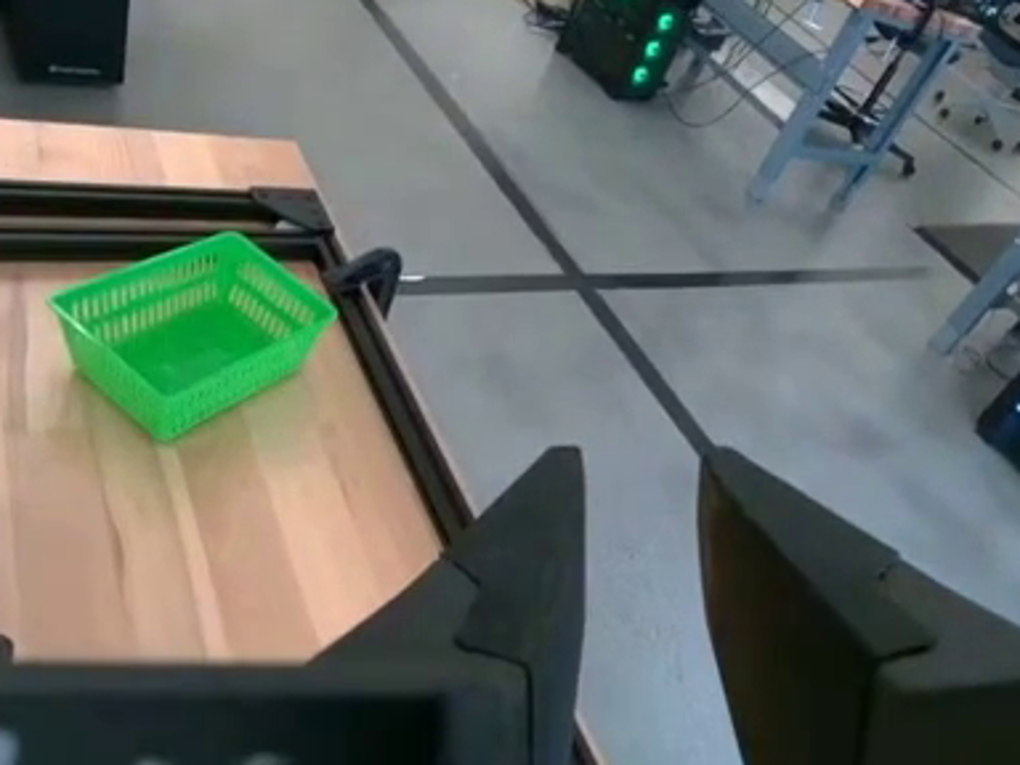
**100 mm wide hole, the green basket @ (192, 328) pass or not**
No

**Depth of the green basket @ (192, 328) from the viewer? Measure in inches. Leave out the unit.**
24.5

